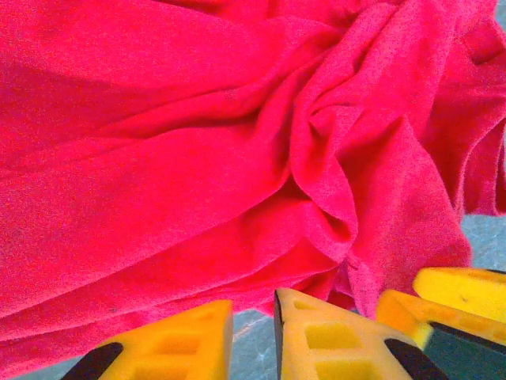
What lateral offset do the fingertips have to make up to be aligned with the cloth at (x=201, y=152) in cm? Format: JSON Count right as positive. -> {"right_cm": -2.4}
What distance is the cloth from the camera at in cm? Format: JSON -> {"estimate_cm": 14.2}
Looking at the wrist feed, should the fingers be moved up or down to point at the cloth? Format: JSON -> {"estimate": "up"}
